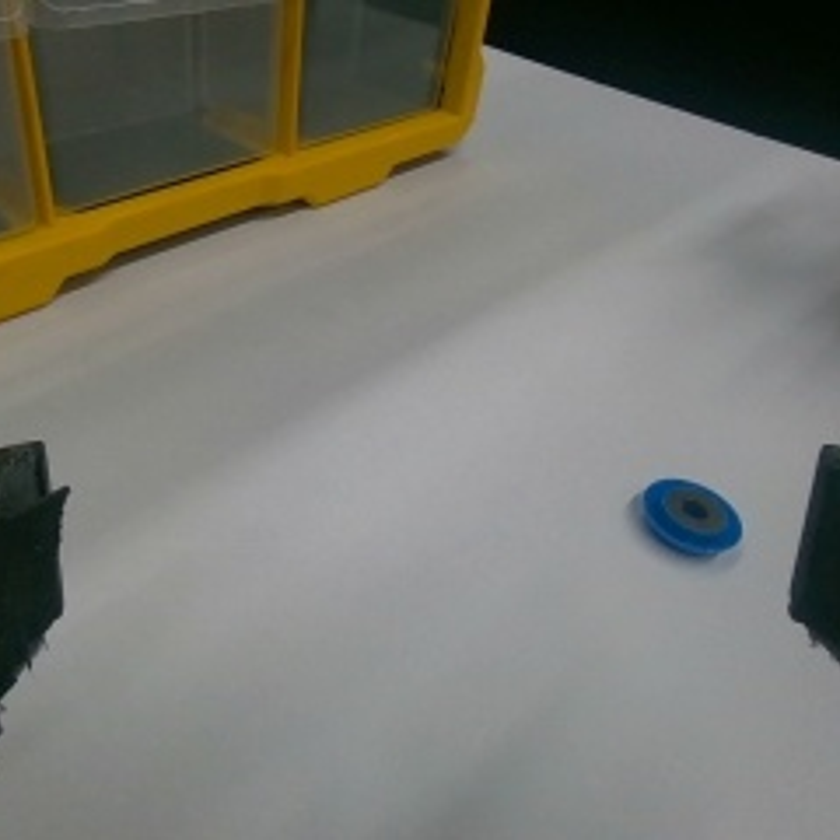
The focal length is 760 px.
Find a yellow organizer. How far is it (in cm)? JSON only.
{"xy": [19, 264], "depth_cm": 26.5}
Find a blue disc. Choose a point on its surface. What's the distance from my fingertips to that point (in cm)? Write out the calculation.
Where the fingertips would meet: pixel (421, 470), depth ≈ 11.4 cm
Blue disc: pixel (687, 516), depth ≈ 22.6 cm
Forward = object depth - fingertip depth = 22.6 - 11.4 = 11.2 cm
Right of the fingertips ≈ 8.9 cm
Down from the fingertips ≈ 2.1 cm
Straight-line distance = sqrt(forward^2 + right^2 + down^2) = sqrt(11.2^2 + 8.9^2 + 2.1^2) = 14.5 cm
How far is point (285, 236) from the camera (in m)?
0.344
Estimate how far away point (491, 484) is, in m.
0.239
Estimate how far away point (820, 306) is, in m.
0.355
